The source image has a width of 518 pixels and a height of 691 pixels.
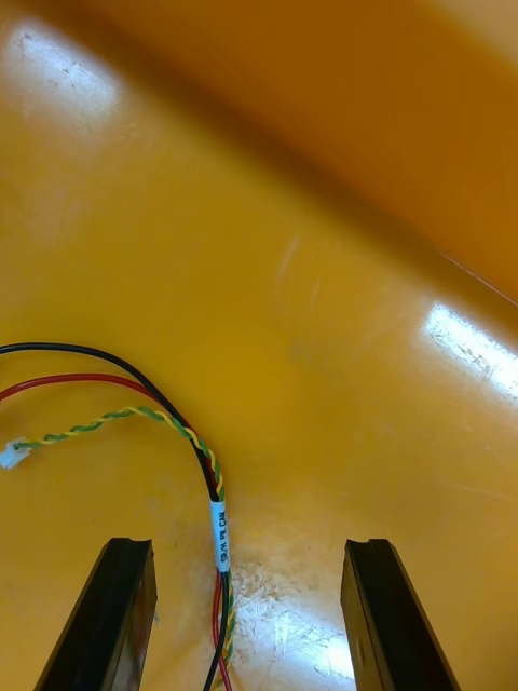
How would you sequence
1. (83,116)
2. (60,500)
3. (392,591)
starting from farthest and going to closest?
(60,500), (83,116), (392,591)

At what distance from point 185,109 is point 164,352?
64mm

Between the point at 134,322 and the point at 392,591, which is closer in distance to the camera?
the point at 392,591

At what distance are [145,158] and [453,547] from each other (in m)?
0.151

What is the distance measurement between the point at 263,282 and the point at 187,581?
0.321 ft

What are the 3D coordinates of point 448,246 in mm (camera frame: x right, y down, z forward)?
(53, -26, 113)

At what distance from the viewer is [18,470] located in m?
0.126

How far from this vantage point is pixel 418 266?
0.119 m

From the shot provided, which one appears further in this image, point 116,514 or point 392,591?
point 116,514

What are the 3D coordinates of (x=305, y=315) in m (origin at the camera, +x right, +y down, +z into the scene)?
(0.016, -0.008, 0.120)

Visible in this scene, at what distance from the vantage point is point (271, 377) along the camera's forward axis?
0.404 ft

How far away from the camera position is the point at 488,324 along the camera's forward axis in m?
0.123

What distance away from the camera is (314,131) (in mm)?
96

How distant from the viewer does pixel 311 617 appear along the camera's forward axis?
0.141 metres

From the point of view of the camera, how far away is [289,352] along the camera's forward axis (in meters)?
0.122

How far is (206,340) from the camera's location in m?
0.120

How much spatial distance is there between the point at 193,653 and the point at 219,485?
0.211 ft
